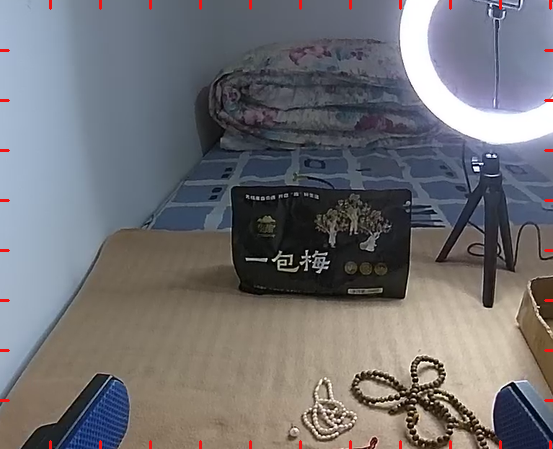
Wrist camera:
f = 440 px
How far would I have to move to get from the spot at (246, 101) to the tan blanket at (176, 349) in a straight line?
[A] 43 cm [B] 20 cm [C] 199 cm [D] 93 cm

D

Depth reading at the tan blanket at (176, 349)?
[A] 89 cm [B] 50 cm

B

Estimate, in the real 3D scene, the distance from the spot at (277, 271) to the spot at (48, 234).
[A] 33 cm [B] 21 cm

A

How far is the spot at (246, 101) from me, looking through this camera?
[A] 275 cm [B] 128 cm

B

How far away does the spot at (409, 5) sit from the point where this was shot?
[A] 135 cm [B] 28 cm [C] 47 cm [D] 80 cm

C

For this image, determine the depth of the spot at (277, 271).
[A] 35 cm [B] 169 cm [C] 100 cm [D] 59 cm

D

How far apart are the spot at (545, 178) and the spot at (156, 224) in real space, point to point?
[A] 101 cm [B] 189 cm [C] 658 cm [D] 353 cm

A

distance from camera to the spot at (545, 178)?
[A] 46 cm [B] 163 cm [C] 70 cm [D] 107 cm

D

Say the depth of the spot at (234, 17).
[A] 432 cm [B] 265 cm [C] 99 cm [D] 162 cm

D

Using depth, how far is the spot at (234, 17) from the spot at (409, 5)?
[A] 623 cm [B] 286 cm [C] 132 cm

C

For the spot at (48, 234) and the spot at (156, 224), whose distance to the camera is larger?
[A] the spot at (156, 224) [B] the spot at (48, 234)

A

